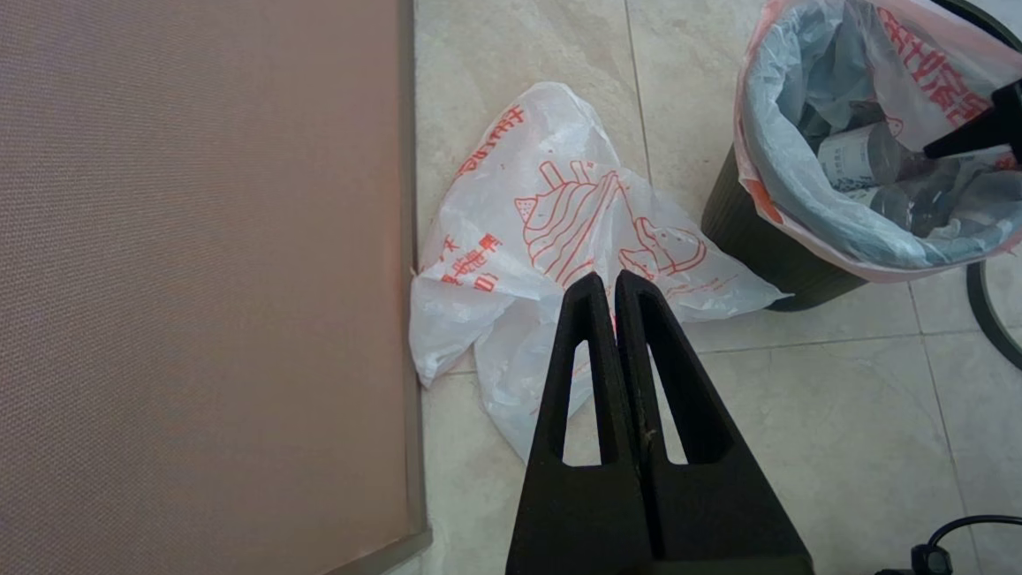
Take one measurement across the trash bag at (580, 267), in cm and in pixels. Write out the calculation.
Physical size ≈ 28.0 cm
Edges: (477, 374), (654, 192)
Size in pixels = √((654 − 477)² + (374 − 192)²) = 254 px
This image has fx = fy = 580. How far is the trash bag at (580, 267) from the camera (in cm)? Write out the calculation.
Depth = focal length × physical size ÷ size in pixels = 580 × 28.0 ÷ 254 = 63.9 cm
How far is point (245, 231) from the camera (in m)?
0.355
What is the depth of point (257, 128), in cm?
38.0
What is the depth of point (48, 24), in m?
0.248
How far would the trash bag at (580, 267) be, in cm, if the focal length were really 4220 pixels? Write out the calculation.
Depth = focal length × physical size ÷ size in pixels = 4220 × 28.0 ÷ 254 = 465.2 cm
